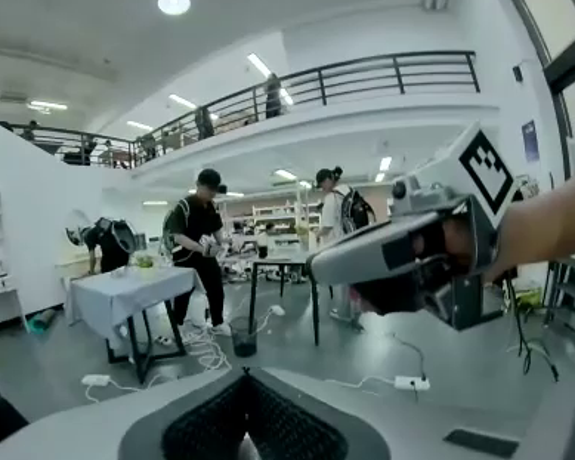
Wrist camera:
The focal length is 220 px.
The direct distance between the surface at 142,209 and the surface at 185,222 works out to 20.5 ft.
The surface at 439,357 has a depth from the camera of 5.4 ft.
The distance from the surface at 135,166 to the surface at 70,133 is 7.2 ft.
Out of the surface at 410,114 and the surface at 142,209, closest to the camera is the surface at 410,114.
